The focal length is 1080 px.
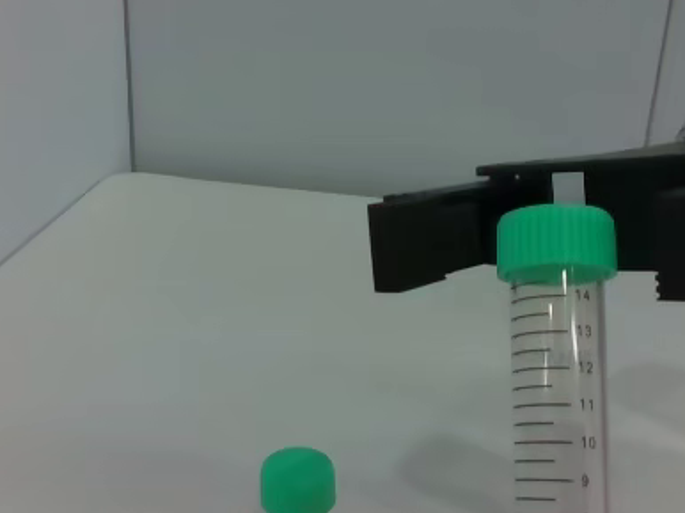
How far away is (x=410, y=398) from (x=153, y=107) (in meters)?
0.395

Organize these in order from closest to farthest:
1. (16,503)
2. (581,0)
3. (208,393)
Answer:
1. (16,503)
2. (208,393)
3. (581,0)

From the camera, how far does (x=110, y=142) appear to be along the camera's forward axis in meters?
0.830

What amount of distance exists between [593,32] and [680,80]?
6.9 cm

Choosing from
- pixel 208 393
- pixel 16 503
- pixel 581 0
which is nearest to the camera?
pixel 16 503

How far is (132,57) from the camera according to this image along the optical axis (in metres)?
0.839

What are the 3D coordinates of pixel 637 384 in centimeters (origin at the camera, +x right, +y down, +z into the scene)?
(15.7, 6.8, 58.6)

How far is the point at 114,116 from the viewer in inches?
32.73

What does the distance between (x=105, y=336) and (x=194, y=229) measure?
0.533 ft

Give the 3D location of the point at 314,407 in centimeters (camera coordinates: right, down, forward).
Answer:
(-1.4, 7.7, 54.9)

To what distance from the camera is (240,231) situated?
0.750m

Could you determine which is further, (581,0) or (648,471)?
(581,0)

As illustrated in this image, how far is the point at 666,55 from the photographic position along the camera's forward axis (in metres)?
0.762

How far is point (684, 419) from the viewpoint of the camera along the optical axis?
0.557 m

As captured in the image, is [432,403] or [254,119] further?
[254,119]

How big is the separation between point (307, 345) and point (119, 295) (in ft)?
0.412

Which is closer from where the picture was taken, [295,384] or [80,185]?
[295,384]

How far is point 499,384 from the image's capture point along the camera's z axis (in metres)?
0.579

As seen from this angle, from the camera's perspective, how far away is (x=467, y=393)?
1.869 feet

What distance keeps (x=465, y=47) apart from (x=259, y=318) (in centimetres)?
27.9

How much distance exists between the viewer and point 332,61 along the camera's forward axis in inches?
31.87

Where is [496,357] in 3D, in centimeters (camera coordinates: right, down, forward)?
(8.5, 5.6, 60.5)

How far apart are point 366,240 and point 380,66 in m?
0.144
